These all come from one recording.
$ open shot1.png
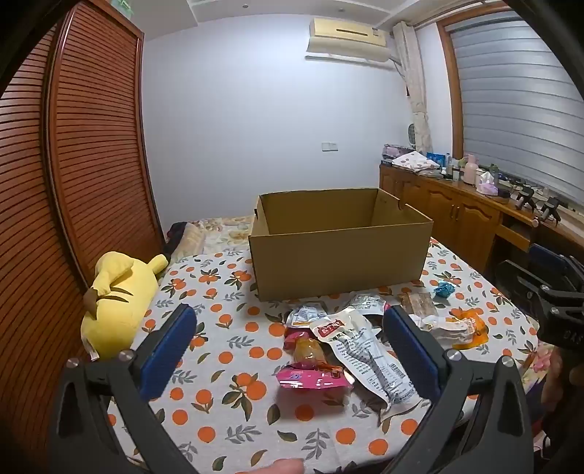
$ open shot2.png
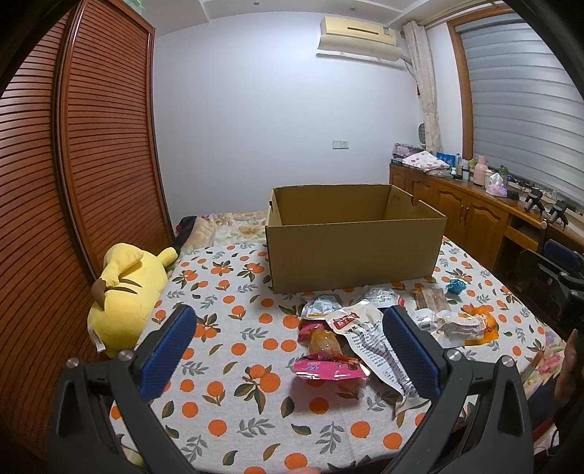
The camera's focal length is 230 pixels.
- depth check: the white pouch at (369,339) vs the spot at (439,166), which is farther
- The spot at (439,166)
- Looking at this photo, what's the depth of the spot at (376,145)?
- About 207.4 cm
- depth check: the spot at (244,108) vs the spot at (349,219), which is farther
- The spot at (244,108)
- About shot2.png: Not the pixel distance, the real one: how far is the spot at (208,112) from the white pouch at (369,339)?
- About 217.9 cm
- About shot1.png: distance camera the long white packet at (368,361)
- About 22.0 cm
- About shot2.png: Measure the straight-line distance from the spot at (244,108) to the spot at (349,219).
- About 180.0 cm
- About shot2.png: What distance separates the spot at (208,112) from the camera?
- About 173.7 cm
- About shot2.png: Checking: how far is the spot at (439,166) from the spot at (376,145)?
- About 74.6 cm
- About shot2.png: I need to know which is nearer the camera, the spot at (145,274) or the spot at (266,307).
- The spot at (266,307)
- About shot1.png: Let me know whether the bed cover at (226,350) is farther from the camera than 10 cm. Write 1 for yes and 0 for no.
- 1
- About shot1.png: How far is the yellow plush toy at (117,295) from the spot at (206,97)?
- About 194.0 cm
